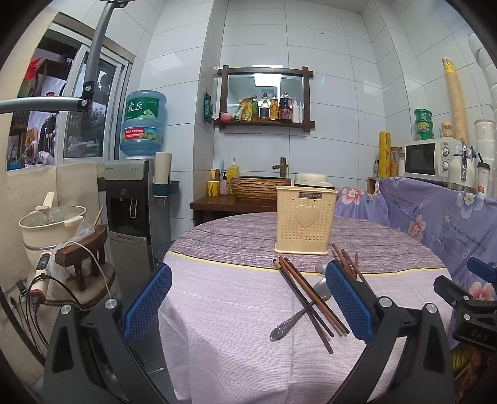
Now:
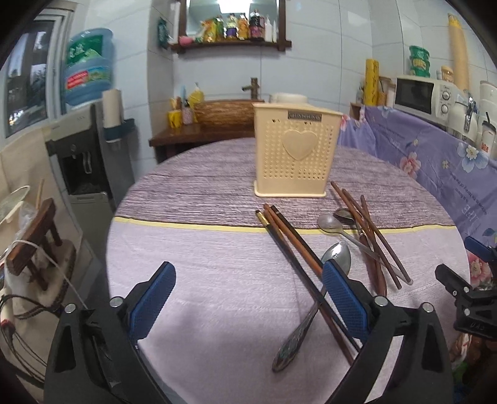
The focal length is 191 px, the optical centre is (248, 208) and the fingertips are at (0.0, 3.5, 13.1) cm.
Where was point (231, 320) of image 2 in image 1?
[248, 312]
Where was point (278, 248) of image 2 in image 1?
[285, 281]
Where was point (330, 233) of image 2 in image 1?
[323, 275]
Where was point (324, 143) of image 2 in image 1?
[324, 214]
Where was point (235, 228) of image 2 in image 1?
[258, 268]
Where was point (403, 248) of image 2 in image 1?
[383, 285]
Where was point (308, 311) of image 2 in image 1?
[299, 312]
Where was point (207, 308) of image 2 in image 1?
[234, 305]
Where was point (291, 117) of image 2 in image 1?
[301, 196]
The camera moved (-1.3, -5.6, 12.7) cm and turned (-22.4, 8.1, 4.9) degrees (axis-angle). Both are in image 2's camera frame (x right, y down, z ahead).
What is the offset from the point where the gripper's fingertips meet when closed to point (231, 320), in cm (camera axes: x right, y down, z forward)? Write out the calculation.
Same point in image 1: (248, 312)
Lens distortion: significant, but it mostly cancels in the depth
Without the rotation = (248, 312) rotated by (22.4, -8.1, -4.9) degrees = (227, 230)
Disparity in y = 230 - 320 = -90 px
Pixels from centre = 230 - 208 = 22 px
Depth = (focal length * move down - pixels from centre * move ahead) / disparity = (191 * (-5.6) - 22 * 12.7) / (-90) = (-1069.6 - 279.4) / (-90) = -1349 / (-90) = 15.0 cm
Right of the camera ~ -1.6 cm
Down from the camera ~ 10.1 cm
Offset = (right, down, depth) - fingertips = (-1.6, 10.1, 15.0) - (0.0, 3.5, 13.1) = (-1.6, 6.6, 1.9) cm
Between the fingers? no
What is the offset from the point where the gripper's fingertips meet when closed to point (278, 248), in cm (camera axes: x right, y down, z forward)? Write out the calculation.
Same point in image 1: (285, 281)
Lens distortion: too large to triangulate
Estimated depth ~ 22.9 cm
Right of the camera = (x - centre x) * depth / focal length = (278 - 248) * 22.9 / 191 = 3.6 cm
Down from the camera = (y - centre y) * depth / focal length = (248 - 208) * 22.9 / 191 = 4.8 cm
Offset = (right, down, depth) - fingertips = (3.6, 4.8, 22.9) - (0.0, 3.5, 13.1) = (3.6, 1.3, 9.8) cm
Between the fingers? no
